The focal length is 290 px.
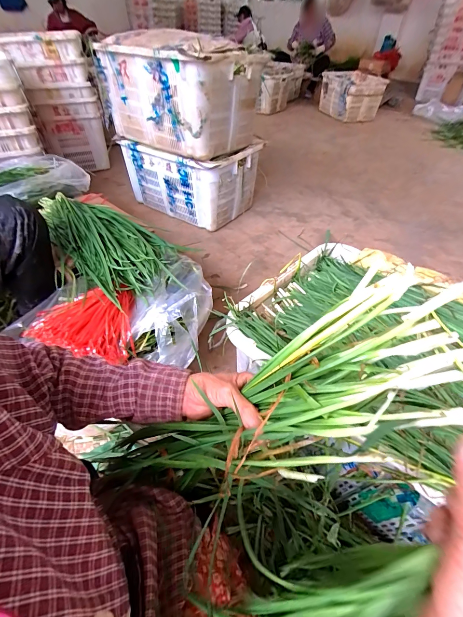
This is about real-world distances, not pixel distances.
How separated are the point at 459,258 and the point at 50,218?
187.3 cm

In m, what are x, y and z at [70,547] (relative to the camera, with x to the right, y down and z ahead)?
(-0.125, 0.185, 0.224)

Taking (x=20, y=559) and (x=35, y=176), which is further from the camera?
(x=35, y=176)

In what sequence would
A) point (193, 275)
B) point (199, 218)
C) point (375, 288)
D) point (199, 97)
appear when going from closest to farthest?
point (375, 288)
point (193, 275)
point (199, 97)
point (199, 218)

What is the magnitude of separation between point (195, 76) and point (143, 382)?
1.042 metres

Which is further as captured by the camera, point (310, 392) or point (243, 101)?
point (243, 101)

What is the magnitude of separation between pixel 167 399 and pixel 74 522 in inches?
5.62

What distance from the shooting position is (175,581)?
0.318 m

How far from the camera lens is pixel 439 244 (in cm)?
152.0

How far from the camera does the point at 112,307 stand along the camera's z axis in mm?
794

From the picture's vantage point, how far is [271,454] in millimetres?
305

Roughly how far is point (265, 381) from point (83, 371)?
23.0 cm

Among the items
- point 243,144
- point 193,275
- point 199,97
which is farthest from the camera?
point 243,144

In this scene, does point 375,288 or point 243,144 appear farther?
point 243,144

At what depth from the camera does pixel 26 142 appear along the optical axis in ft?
4.088

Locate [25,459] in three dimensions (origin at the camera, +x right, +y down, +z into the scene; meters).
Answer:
(-0.150, 0.110, 0.211)

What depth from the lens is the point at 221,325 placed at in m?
0.619

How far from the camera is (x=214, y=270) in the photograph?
1.334 meters

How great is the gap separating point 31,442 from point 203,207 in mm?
1341

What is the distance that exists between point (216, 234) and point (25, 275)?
0.953 m

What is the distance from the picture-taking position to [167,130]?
1147 millimetres

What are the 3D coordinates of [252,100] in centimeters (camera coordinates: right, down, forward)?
(9.1, -90.3, 125.1)

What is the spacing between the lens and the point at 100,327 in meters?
0.760
